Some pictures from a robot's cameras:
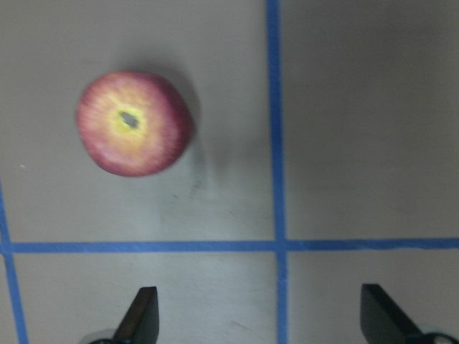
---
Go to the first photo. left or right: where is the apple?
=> left
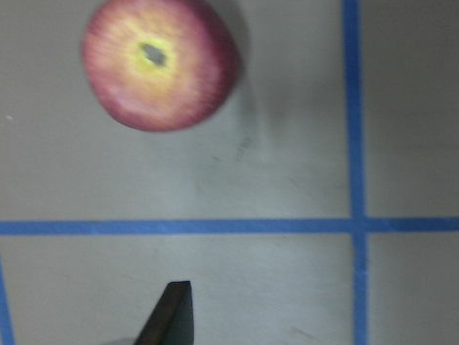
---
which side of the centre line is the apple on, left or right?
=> left
